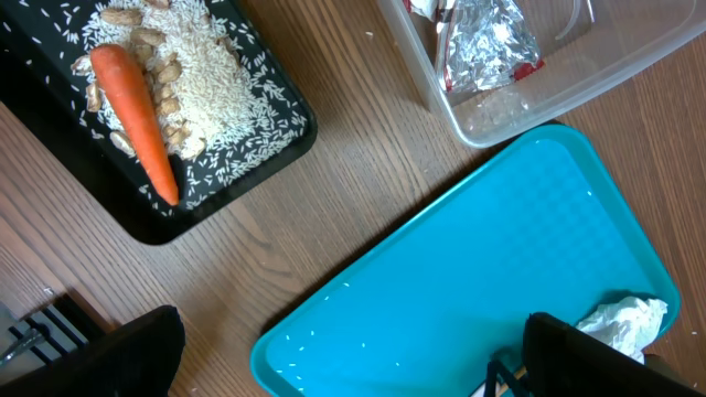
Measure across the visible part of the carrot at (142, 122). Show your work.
Physical span ≈ 2.7 cm
Edge pixels: (126, 131), (157, 115)
Span in the image = sqrt((157 - 126)^2 + (131 - 115)^2) = 35 px
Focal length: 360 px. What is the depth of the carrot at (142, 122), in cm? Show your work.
Depth = focal length * physical span / span in the image = 360 * 2.7 / 35 = 27.8 cm
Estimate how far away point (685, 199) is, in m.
0.373
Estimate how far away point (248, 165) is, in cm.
32.6
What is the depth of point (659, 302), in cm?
39.1
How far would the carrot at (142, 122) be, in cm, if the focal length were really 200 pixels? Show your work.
Depth = focal length * physical span / span in the image = 200 * 2.7 / 35 = 15.4 cm
